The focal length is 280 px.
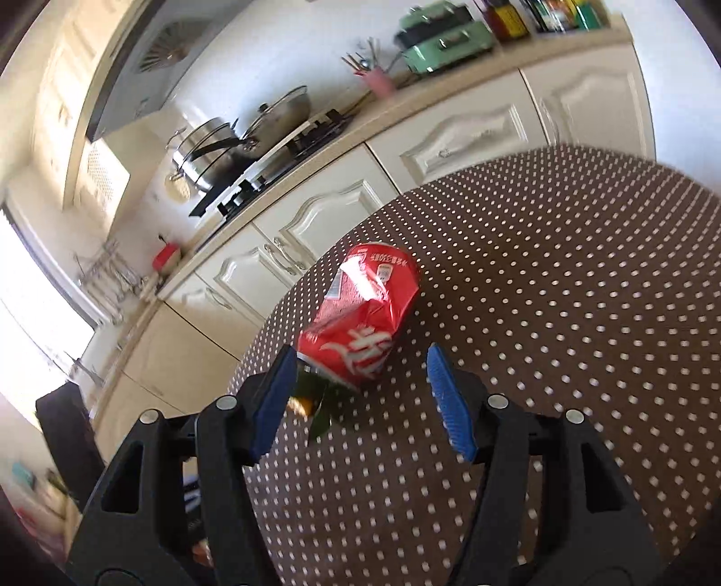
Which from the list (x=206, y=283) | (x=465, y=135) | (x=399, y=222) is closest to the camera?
(x=399, y=222)

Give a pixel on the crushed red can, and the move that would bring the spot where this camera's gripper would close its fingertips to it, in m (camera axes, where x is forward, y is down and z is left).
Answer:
(362, 315), offset (0.059, -0.010, 0.001)

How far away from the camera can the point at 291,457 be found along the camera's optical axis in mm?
185

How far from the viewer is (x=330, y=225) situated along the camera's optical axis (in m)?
0.753

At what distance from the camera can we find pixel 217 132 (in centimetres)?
86.0

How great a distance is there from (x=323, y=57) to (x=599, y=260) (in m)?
1.151

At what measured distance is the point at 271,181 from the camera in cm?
77.3

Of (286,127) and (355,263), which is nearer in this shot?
(355,263)

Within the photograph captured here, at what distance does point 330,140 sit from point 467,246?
56.4 centimetres

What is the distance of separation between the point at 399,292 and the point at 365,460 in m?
0.117

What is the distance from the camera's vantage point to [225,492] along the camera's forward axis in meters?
0.041

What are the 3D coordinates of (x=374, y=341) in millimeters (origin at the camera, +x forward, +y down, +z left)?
(175, 41, -8)

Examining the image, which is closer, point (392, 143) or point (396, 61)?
point (392, 143)

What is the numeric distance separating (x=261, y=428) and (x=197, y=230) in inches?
72.00

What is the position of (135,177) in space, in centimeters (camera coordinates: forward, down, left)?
(102.7, -52.8, 120.0)

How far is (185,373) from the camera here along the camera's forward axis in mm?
1099

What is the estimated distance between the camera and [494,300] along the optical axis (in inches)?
7.18

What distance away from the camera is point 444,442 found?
13.5cm
